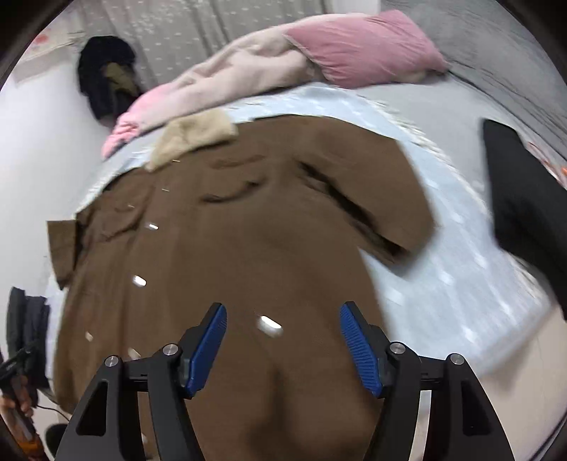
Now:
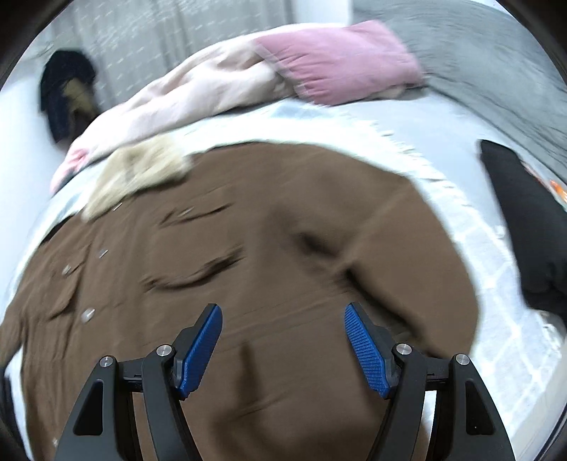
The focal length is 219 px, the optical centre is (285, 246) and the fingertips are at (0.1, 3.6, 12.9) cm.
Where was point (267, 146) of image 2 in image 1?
[297, 118]
